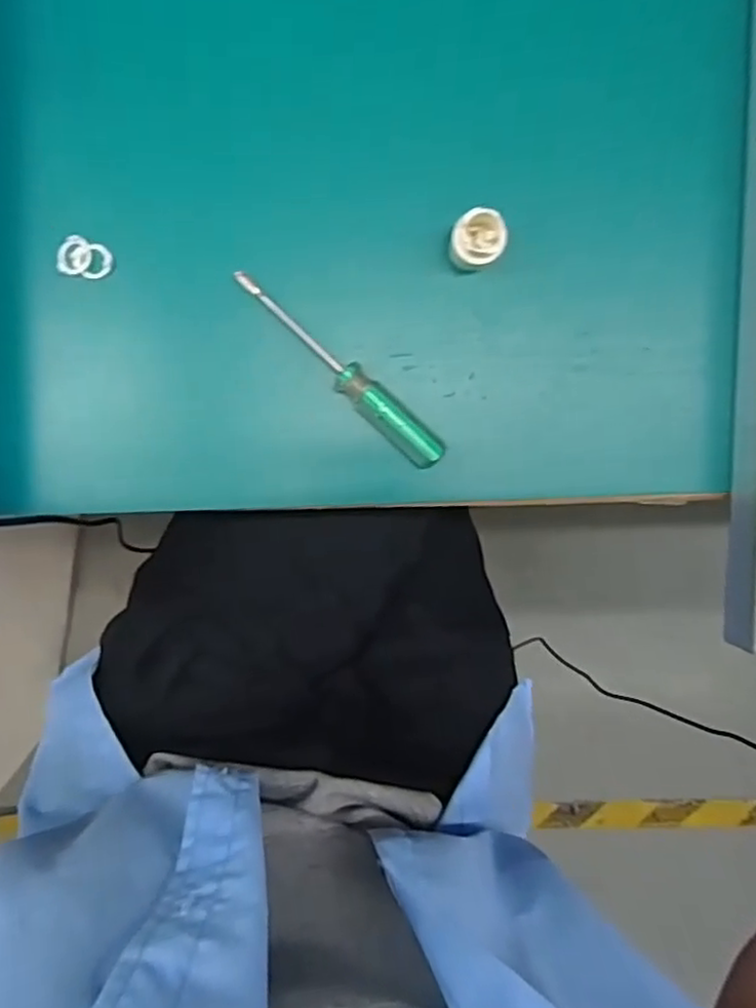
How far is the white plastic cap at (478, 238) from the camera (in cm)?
28.8
